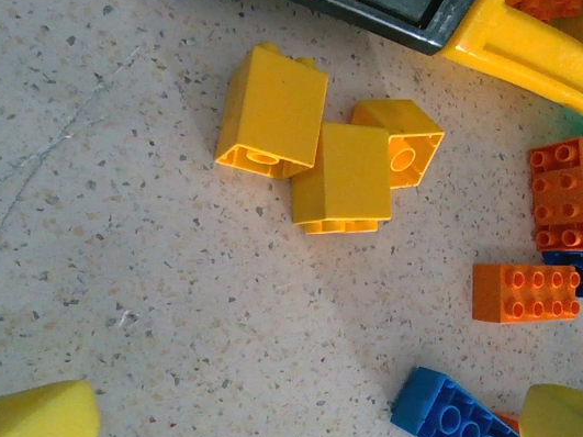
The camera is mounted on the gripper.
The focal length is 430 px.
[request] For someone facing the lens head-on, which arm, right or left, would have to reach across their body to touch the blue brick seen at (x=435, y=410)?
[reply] Right
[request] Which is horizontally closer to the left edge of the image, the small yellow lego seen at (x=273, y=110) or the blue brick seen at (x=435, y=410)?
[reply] The small yellow lego
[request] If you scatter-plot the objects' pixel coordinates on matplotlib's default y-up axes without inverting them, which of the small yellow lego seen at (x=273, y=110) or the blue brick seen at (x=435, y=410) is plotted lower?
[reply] The small yellow lego
